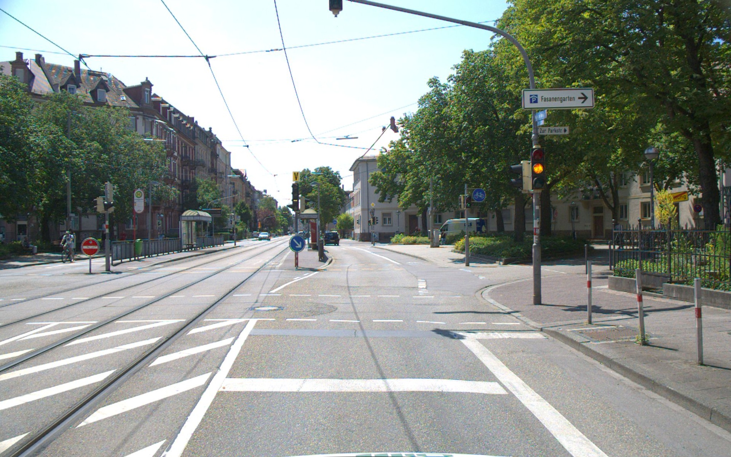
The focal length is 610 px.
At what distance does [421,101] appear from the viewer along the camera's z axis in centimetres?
3373

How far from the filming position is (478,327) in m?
10.2

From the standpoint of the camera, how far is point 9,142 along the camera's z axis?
38.6 metres

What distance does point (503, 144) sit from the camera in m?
31.6

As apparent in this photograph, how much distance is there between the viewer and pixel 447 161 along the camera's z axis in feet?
106

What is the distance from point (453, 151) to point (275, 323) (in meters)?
22.6

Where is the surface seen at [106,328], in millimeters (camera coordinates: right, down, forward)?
(-4256, 1580, 9863)

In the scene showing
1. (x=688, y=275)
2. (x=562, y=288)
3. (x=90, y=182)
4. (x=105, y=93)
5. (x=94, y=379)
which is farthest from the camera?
(x=105, y=93)

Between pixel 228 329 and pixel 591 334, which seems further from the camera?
pixel 228 329

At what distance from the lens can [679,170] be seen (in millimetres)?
43252

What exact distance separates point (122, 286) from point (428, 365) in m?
14.4

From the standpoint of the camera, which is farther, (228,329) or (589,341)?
(228,329)

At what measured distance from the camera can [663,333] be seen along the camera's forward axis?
8619 mm

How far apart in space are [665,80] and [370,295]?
13.2 meters

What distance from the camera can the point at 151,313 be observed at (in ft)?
38.8

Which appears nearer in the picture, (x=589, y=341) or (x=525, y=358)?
(x=525, y=358)

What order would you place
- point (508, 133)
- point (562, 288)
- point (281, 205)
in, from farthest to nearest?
1. point (508, 133)
2. point (281, 205)
3. point (562, 288)

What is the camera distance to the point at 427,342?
340 inches

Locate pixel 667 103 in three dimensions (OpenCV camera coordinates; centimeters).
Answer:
(986, -385, 2050)

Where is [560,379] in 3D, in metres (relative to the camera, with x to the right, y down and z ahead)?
(2.00, 1.56, 6.51)

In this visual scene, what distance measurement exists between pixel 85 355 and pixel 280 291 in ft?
28.8

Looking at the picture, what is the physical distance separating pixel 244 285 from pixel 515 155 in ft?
60.2

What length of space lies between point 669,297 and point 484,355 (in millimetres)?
5994
